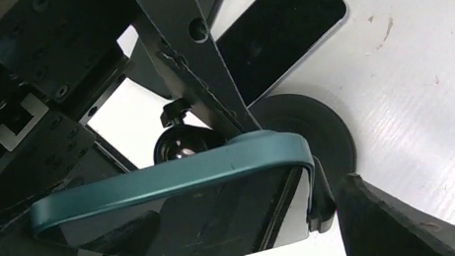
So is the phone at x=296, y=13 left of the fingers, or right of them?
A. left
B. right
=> B
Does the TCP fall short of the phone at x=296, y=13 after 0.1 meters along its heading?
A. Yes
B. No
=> A
